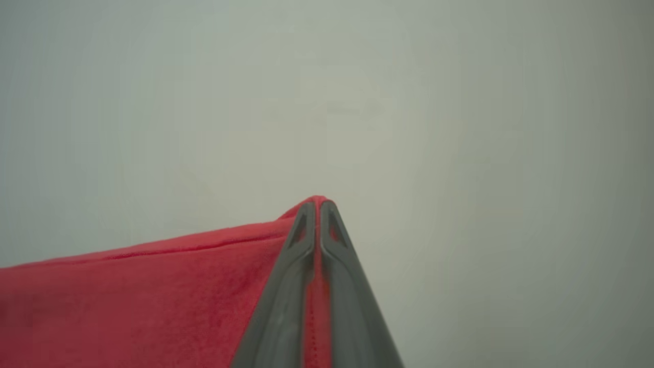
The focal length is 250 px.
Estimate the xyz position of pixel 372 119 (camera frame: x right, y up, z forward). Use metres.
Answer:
(0.078, 0.148, 0.441)

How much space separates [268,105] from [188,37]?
0.622ft

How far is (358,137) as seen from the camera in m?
0.448

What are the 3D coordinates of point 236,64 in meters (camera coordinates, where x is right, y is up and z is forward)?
(-0.164, 0.248, 0.444)

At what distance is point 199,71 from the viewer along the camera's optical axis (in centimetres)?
45.2

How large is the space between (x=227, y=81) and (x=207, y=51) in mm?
62

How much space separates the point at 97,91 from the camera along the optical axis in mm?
480

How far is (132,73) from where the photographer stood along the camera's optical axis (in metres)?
0.465

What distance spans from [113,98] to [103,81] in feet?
0.126

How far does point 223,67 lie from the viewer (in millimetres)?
447

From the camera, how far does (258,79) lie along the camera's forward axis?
447 millimetres

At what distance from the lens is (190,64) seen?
45.1cm

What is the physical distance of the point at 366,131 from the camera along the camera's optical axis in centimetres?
44.4

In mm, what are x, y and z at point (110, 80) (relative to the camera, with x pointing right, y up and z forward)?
(-425, 240, 472)

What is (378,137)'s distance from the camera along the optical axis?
0.442 m
